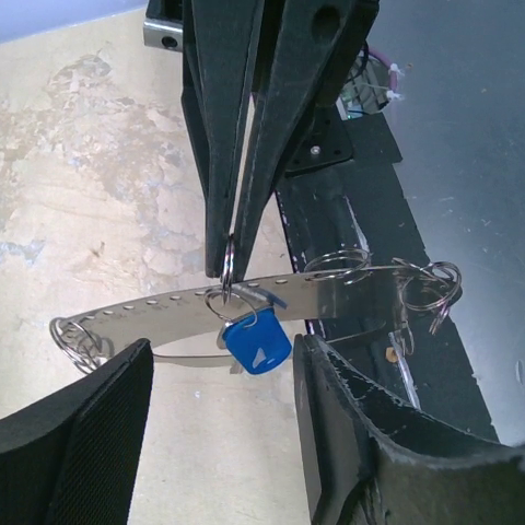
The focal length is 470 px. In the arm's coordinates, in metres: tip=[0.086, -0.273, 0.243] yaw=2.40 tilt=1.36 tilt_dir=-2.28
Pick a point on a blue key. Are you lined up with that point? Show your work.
Blue key: pixel (255, 338)
Where the gripper would land, going straight down: (234, 352)
Offset right in the image ≈ 0.007 m
Offset up in the image ≈ 0.005 m
Image right, in the arm's axes = (cos(yaw), sin(yaw)) = (cos(2.40), sin(2.40)) = (-0.737, 0.675)
Image up, in the arm's axes = (-sin(yaw), cos(yaw)) = (-0.675, -0.737)
Move = offset right * image right + offset up * image up = 0.007 * (-0.737, 0.675) + 0.005 * (-0.675, -0.737) = (-0.009, 0.001) m
New position = tip + move = (0.086, -0.273) + (-0.009, 0.001) = (0.077, -0.272) m
Length of the move = sqrt((-0.009)^2 + 0.001^2) = 0.009 m
Lined up (within 0.02 m)? 0.009 < 0.02, so yes
